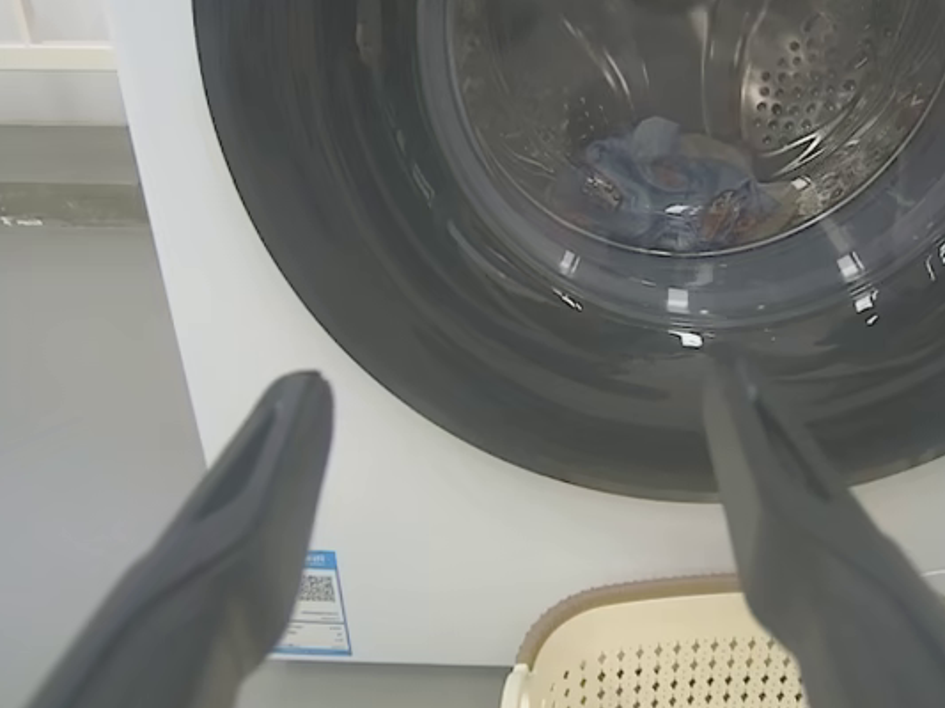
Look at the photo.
### Would the blue garment go between two walls 0.12 m apart?
Yes.

### Estimate the physical length of the blue garment from the picture. (Unit: metres) Use a full sentence.
The physical length of the blue garment comes to roughly 0.108 m.

### depth check: the white railing at pixel 18,45 vs the blue garment, which is farther
Use a full sentence.
Looking at the white railing at pixel 18,45 and the blue garment, the one further back is the white railing.

